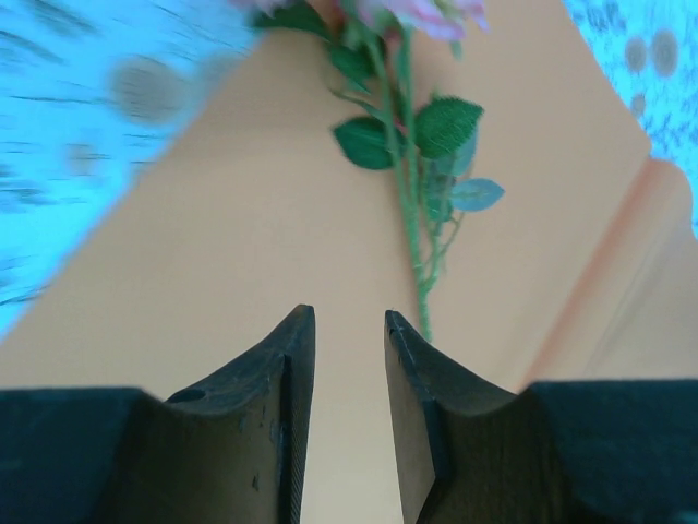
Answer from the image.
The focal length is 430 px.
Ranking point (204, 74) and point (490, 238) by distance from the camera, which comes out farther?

Point (490, 238)

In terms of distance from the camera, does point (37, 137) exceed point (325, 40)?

No

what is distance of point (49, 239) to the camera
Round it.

About 0.18 meters

